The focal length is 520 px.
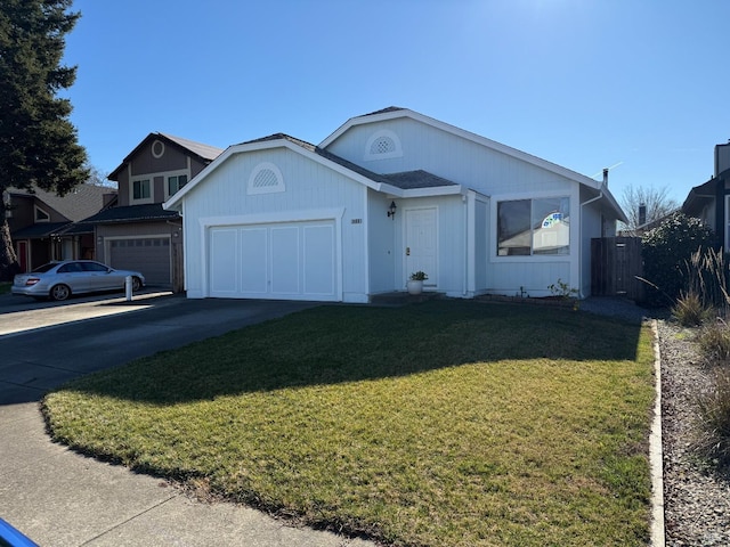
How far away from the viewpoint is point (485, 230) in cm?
1402

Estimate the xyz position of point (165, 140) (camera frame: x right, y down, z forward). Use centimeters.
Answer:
(-969, -647, 2544)

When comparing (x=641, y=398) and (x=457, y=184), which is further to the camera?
(x=457, y=184)

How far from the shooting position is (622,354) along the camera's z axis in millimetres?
7398

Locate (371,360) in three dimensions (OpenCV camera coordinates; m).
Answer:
(0.08, 1.15, 6.90)

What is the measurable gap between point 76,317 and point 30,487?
950 centimetres

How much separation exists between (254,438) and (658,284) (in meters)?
12.5

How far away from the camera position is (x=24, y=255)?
3200cm

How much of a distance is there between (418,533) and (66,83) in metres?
30.5

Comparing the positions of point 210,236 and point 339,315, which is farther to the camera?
point 210,236

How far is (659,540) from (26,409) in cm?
605

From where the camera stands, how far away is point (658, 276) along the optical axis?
13.5 meters

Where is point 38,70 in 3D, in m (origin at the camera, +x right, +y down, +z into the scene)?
(-15.15, -9.44, 24.22)

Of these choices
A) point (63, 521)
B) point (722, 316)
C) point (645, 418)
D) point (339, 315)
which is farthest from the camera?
point (339, 315)

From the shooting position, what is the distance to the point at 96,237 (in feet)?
82.7

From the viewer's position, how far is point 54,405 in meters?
5.63

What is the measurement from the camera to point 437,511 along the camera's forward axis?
3309 mm

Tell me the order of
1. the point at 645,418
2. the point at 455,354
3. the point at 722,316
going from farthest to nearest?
1. the point at 722,316
2. the point at 455,354
3. the point at 645,418

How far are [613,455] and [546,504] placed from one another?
102 cm

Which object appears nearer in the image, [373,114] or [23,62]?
[373,114]

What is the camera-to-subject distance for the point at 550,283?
44.0ft

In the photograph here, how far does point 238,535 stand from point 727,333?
19.6ft

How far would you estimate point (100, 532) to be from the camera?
327 cm
